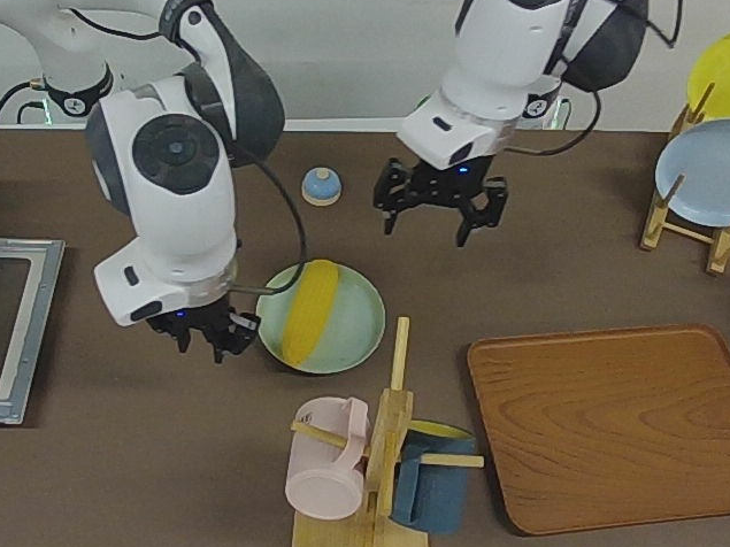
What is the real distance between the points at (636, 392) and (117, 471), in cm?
69.1
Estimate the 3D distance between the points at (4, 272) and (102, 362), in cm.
22.2
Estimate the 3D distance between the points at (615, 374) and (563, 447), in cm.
14.1
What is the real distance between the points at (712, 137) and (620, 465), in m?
0.51
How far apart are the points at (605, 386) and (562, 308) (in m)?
0.13
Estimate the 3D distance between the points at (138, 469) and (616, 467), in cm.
60.5
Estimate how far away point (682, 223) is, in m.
1.13
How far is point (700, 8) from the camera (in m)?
1.81
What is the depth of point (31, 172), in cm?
117.6
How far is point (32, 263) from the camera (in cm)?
103.4
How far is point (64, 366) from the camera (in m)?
0.97
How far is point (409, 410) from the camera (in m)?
0.58
